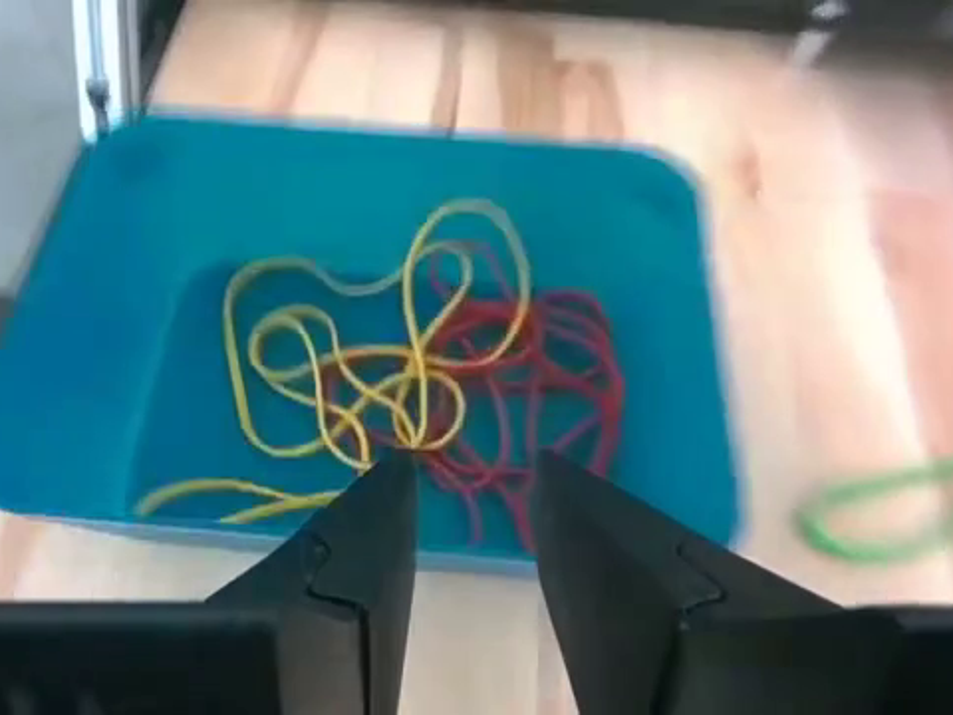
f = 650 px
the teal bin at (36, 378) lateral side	left
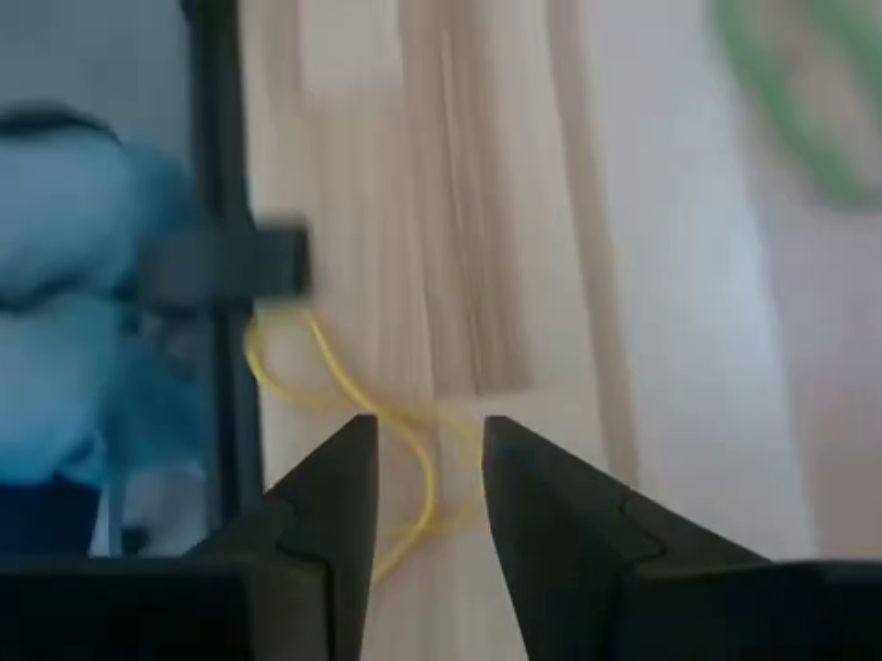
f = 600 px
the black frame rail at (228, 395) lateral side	left
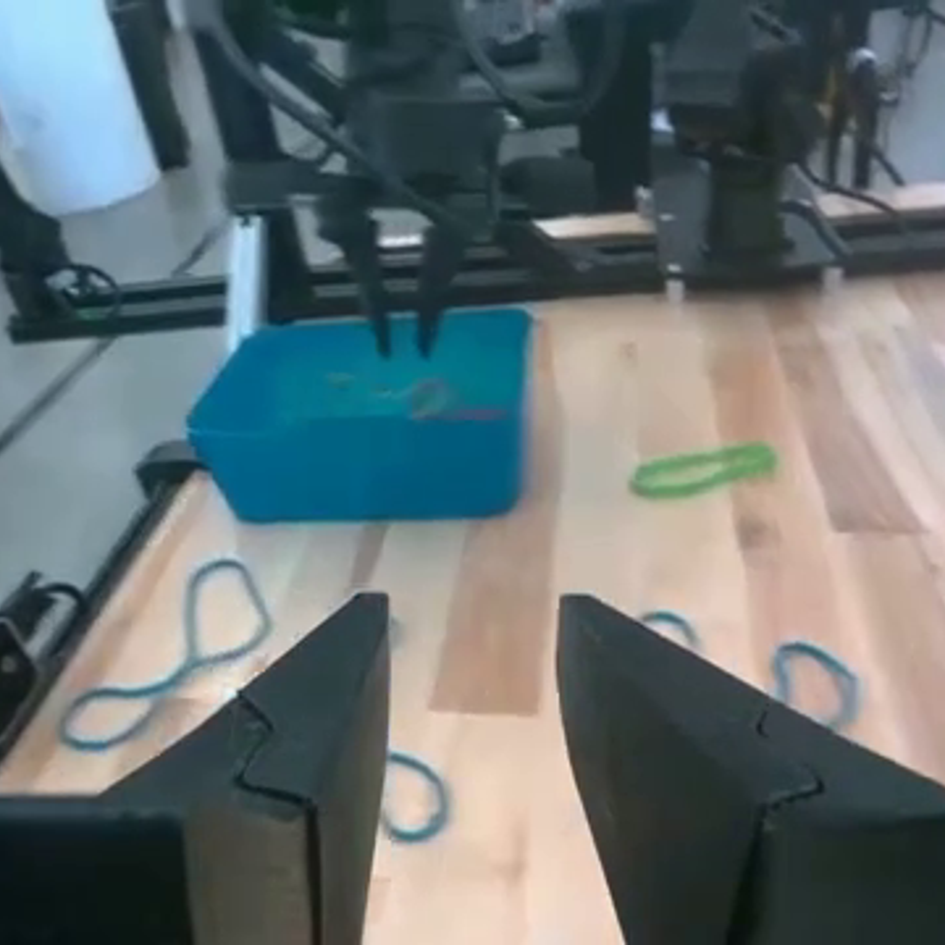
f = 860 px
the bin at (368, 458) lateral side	left
